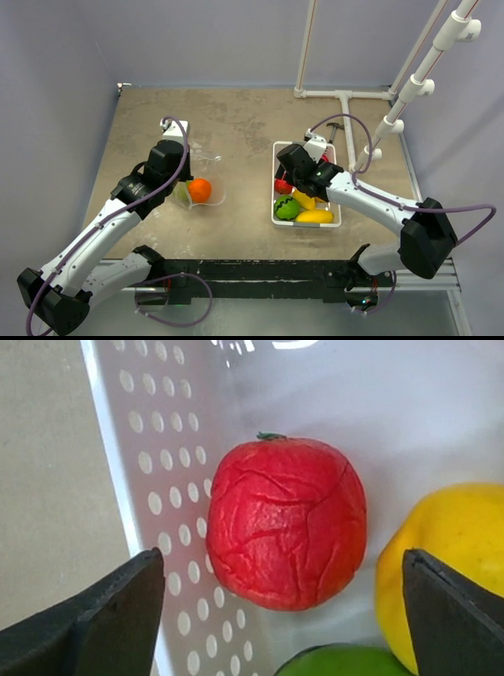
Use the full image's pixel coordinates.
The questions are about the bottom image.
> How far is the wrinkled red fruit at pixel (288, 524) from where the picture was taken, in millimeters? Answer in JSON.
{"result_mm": 190}
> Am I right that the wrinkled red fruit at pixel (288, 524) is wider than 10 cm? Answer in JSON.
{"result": false}
